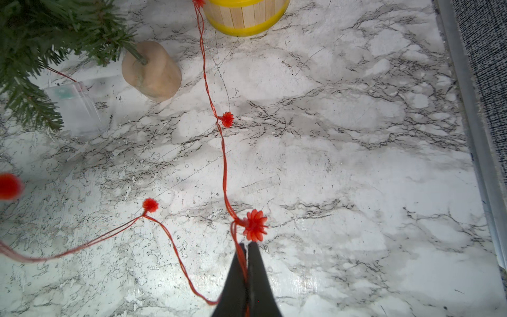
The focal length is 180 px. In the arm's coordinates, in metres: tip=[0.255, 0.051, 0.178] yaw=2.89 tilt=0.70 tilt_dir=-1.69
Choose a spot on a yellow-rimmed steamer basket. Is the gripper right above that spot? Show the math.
Yellow-rimmed steamer basket: pixel (240, 18)
Spot straight below the gripper: (260, 219)
Error right in the image ≈ -0.026 m
Error up in the image ≈ 0.283 m
Image right, in the arm's axes = (cos(yaw), sin(yaw)) = (cos(2.89), sin(2.89)) = (-0.969, 0.249)
Image up, in the arm's axes = (-sin(yaw), cos(yaw)) = (-0.249, -0.969)
Move = error right · image right + error up · image up = -0.026 · (-0.969, 0.249) + 0.283 · (-0.249, -0.969) = (-0.045, -0.281) m
Goal = tip + move = (0.255, 0.051) + (-0.045, -0.281) = (0.210, -0.230) m
Length of the move = √((-0.045)² + (-0.281)²) = 0.285 m
Lined up (within 0.02 m)? 0.285 ≥ 0.02, so no
